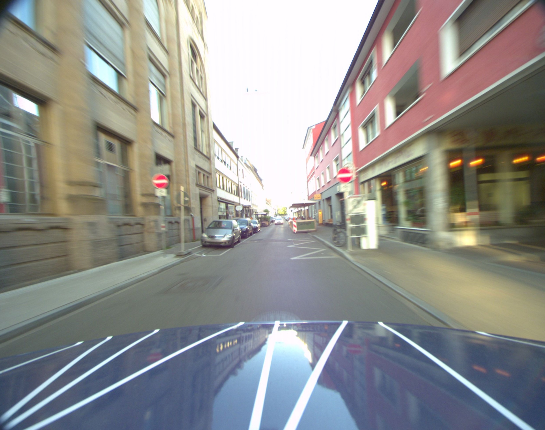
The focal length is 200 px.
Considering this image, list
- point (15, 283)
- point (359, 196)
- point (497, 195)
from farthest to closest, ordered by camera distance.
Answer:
point (359, 196) > point (497, 195) > point (15, 283)

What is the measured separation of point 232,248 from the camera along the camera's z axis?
11132mm

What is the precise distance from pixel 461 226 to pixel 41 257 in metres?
12.8

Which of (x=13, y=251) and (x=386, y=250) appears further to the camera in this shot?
(x=386, y=250)

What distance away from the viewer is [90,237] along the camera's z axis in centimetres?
670

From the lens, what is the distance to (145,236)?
32.3ft

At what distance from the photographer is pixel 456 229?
6.23m

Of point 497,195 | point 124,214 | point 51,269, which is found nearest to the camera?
point 51,269

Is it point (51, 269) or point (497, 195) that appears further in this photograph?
point (497, 195)

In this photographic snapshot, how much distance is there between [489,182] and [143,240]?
63.1 ft

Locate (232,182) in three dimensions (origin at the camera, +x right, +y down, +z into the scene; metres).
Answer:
(-5.45, -4.45, 27.73)

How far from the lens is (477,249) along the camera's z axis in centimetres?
613

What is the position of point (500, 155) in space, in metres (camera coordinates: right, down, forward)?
(7.29, -1.90, 6.27)

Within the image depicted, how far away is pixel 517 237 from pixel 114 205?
49.4 ft

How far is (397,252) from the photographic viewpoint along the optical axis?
7.11 m

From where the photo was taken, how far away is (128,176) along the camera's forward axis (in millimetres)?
9822

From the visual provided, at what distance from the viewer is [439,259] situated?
584cm

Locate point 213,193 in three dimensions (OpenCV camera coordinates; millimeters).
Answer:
(-5371, -1919, 18754)

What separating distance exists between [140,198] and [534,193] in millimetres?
21735

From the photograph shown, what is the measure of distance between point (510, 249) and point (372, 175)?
594 cm

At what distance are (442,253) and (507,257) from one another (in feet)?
4.45

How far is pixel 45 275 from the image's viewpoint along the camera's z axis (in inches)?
230

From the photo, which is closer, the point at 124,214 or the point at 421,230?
the point at 421,230
